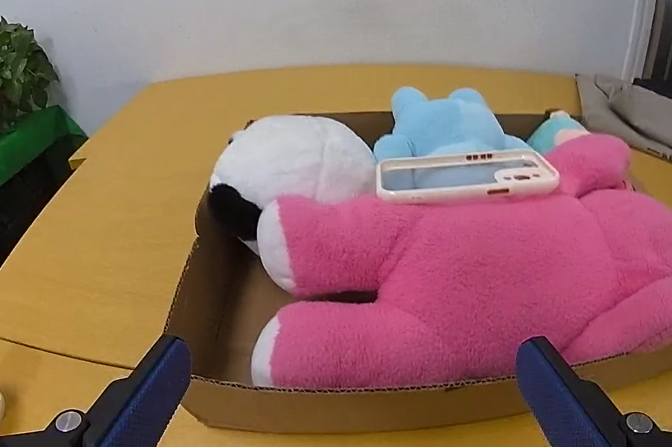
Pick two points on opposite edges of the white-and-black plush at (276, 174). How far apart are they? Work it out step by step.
True size ≈ 14.1 cm
Edges: (209, 209), (355, 135)
Size in pixels = sqrt((355 - 209)^2 + (209 - 135)^2) = 164 px
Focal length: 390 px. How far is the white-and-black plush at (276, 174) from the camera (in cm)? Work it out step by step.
Depth = focal length * true size / size in pixels = 390 * 14.1 / 164 = 33.5 cm
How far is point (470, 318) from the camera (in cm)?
23.3
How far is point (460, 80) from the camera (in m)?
0.817
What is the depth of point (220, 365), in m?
0.300
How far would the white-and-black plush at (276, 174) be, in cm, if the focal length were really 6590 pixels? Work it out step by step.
Depth = focal length * true size / size in pixels = 6590 * 14.1 / 164 = 566.6 cm
